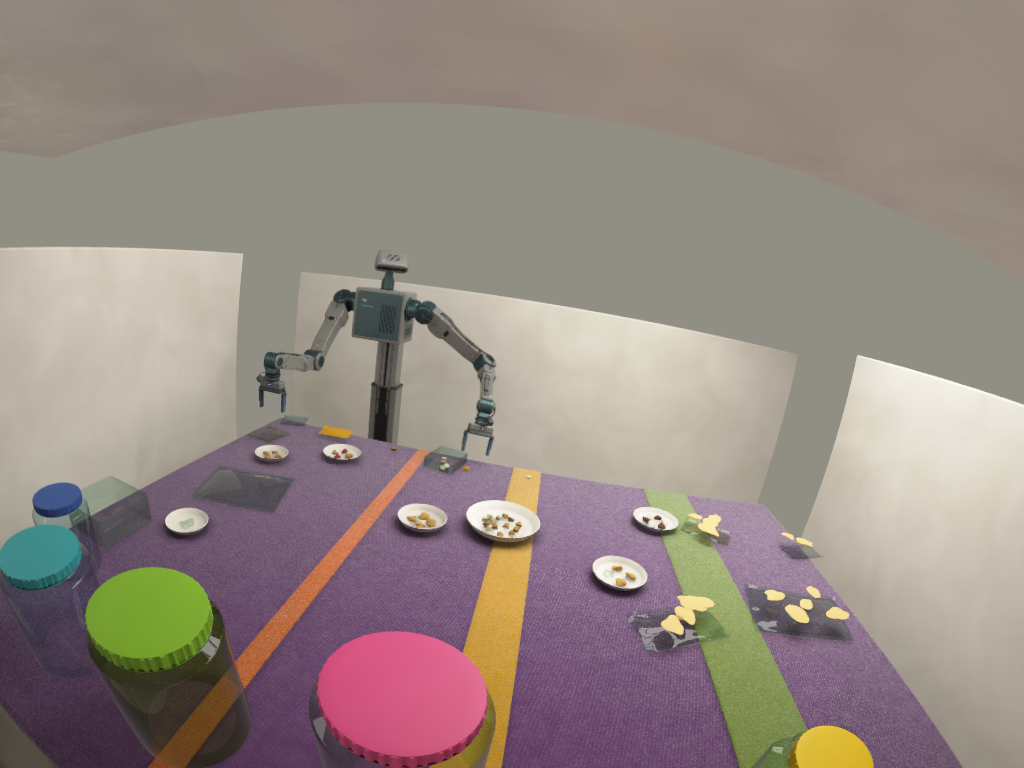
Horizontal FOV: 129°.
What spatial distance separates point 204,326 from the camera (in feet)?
6.75

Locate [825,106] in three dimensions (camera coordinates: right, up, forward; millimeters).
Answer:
(468, 414, 473)

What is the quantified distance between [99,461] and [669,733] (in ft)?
7.56

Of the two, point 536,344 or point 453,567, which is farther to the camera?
point 536,344

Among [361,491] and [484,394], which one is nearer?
[361,491]

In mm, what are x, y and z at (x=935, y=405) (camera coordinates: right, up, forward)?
(1833, -93, 1355)

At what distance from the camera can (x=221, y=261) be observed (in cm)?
208.7

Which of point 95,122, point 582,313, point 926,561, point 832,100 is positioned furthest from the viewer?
point 582,313

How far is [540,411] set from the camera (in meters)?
3.08

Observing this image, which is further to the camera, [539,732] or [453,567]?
[453,567]

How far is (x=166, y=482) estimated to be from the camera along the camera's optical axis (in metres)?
1.32

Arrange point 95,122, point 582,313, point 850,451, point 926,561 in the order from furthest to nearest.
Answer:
point 582,313
point 850,451
point 926,561
point 95,122

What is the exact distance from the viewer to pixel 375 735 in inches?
15.88

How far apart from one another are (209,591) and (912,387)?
2762 mm

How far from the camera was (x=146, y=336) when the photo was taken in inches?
64.45

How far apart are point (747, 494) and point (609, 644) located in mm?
2537

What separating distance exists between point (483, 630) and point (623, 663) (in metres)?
0.36

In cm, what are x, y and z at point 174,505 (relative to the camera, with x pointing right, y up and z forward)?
(-114.7, -41.3, 120.6)

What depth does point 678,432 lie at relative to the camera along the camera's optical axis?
9.861 feet

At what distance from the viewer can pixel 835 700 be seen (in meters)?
0.76

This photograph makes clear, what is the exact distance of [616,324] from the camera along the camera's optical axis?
9.542 ft

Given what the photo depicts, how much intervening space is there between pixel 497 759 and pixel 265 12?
129.9 centimetres

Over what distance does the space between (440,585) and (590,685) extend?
1.658ft
